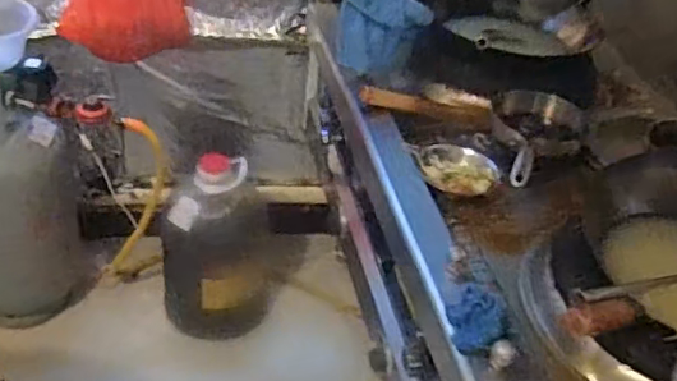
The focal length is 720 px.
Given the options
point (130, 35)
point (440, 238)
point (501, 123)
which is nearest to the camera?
point (440, 238)

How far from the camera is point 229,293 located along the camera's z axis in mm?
1848

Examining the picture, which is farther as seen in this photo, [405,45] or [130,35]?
[130,35]

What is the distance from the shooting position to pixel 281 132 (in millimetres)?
2057

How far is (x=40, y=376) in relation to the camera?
181.1 cm

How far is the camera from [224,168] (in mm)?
1650

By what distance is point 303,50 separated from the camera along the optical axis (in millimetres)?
1884

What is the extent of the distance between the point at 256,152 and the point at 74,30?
2.044 ft

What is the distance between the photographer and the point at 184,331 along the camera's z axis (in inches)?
74.16

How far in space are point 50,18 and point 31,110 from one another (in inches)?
9.85

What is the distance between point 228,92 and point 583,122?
99.8cm

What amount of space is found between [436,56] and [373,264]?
0.49m

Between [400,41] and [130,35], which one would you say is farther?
[130,35]

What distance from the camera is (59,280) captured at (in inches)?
70.47

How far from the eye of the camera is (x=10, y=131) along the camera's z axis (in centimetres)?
154.7

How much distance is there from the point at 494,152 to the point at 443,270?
43.4 centimetres

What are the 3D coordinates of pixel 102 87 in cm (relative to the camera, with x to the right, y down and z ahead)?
(-59.7, -26.0, 182.0)

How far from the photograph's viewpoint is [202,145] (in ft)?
6.68

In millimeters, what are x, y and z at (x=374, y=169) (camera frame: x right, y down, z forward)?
(61, -35, 1207)

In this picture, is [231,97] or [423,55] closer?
[423,55]

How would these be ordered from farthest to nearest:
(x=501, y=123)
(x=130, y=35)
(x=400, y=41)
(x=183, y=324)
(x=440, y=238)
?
(x=183, y=324), (x=130, y=35), (x=400, y=41), (x=501, y=123), (x=440, y=238)

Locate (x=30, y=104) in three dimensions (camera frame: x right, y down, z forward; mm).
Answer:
(-668, -187, 1557)

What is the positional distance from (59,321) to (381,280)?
989 millimetres
